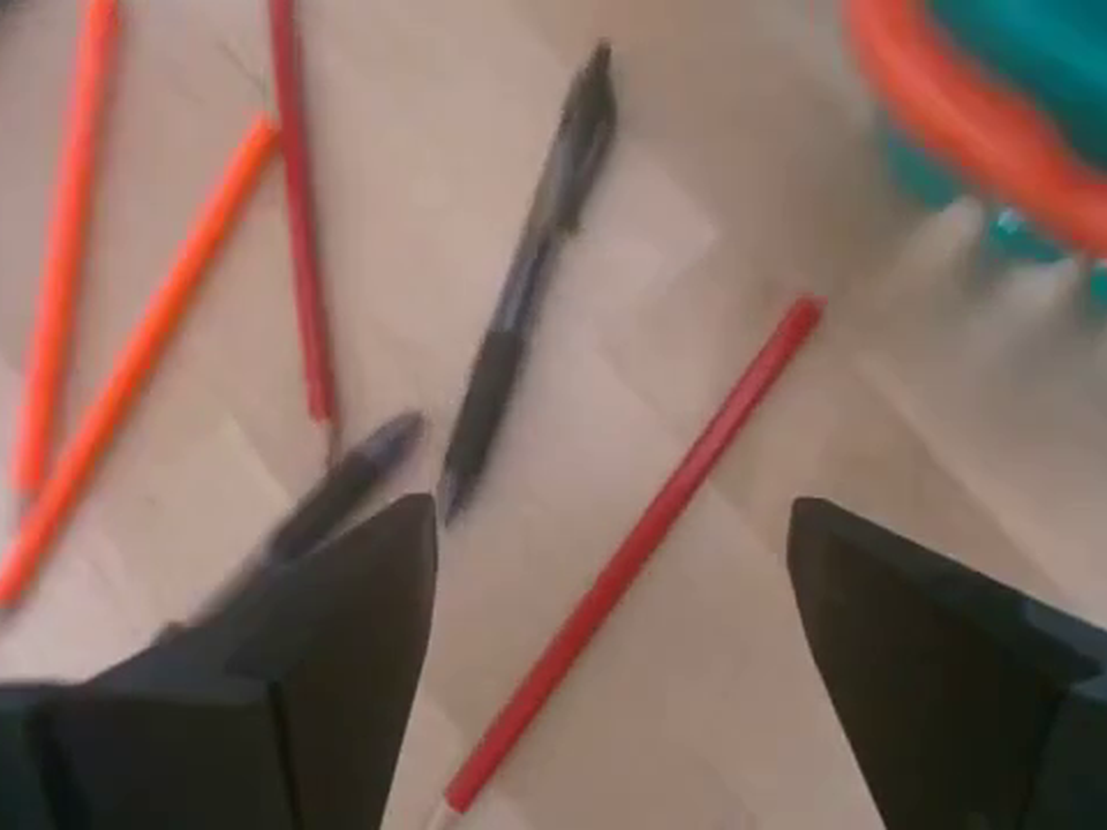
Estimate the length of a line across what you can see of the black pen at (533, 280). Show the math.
Actual span ≈ 13.6 cm
Edge pixels: (451, 519), (610, 59)
Span in the image = √((610 − 451)² + (519 − 59)²) = 487 px
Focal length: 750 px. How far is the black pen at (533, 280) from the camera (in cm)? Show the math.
Depth = focal length × actual span / span in the image = 750 × 13.6 / 487 = 20.9 cm
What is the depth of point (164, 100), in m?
0.230
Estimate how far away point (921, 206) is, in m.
0.195
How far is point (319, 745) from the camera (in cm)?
6.2
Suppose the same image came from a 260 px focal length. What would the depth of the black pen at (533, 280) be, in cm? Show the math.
Depth = focal length × actual span / span in the image = 260 × 13.6 / 487 = 7.3 cm
